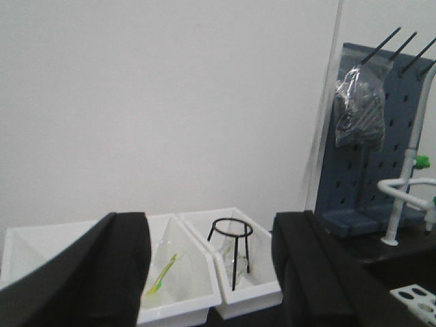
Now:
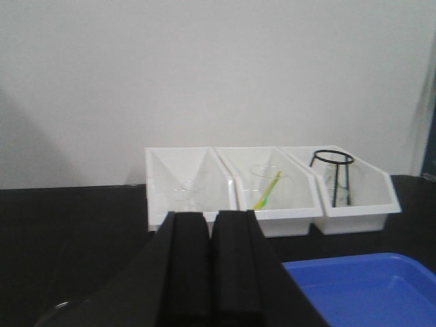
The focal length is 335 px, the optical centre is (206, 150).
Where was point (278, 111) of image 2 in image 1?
[177, 173]
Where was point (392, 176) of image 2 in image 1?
hidden
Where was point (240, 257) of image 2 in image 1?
on the gripper
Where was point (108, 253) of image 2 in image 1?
out of view
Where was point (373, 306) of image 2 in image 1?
out of view
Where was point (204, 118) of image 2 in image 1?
[91, 184]
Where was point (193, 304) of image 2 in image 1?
on the gripper
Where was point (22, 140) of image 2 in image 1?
out of view
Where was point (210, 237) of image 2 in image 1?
on the gripper
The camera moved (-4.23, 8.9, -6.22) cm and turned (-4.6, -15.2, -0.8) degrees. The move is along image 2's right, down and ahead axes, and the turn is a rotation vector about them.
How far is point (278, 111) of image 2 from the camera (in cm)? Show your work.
In image 1: (177, 173)
Lens distortion: small
With the camera's turn undone = (177, 173) rotated by (4.6, 15.2, 0.8) degrees = (266, 146)
Parallax in y = 146 − 111 = 35 px
Pixels from centre = 146 − 150 = -4 px
Depth = (focal length × move down − pixels from centre × move ahead) ÷ parallax = (335 × 8.9 − (-4) × (-6.22)) ÷ 35 = (2981.5 − 24.88) ÷ 35 = 2956.62 ÷ 35 = 84.5 cm
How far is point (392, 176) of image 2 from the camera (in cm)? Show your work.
In image 1: hidden, so can't triangulate
Depth ≈ 94.7 cm
